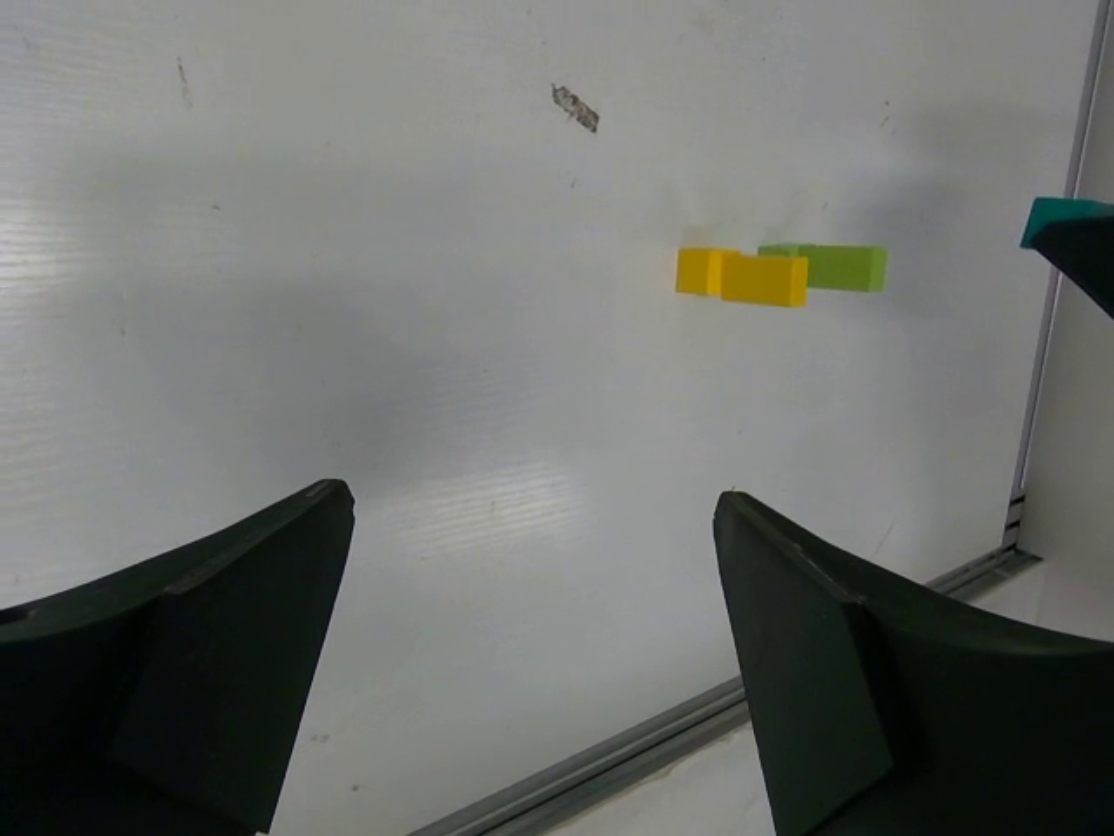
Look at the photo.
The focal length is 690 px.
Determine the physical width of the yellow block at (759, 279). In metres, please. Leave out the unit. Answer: 0.024
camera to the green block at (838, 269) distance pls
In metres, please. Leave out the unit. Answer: 0.394
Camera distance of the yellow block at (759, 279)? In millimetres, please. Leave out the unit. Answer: 360
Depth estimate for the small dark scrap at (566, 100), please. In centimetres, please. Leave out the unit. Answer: 33.4
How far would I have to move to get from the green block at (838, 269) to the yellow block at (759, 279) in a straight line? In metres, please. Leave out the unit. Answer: 0.067
